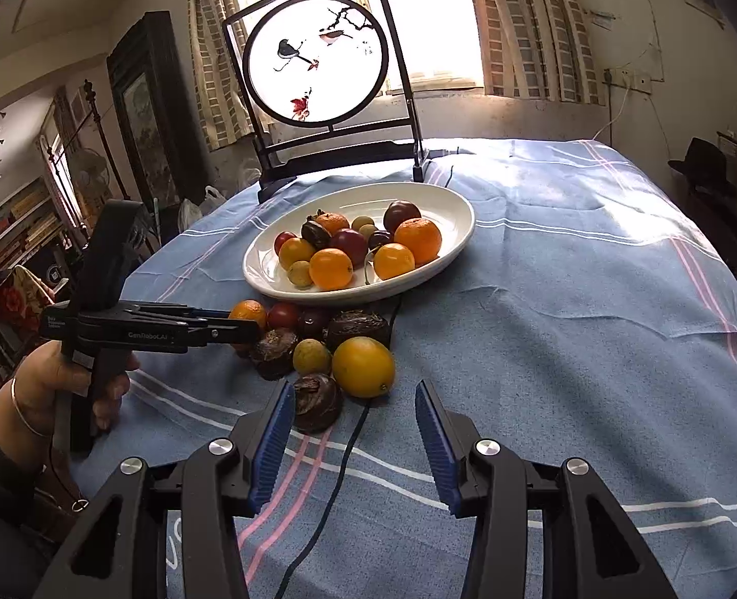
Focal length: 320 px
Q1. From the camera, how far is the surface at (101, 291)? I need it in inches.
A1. 6.1 in

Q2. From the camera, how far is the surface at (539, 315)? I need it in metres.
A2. 0.206 m

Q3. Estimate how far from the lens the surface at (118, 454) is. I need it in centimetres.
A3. 16.5 cm

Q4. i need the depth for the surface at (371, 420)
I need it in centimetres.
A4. 18.3 cm

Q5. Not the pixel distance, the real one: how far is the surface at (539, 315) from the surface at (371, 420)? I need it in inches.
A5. 5.5 in

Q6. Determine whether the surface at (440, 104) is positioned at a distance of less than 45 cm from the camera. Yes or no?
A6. no

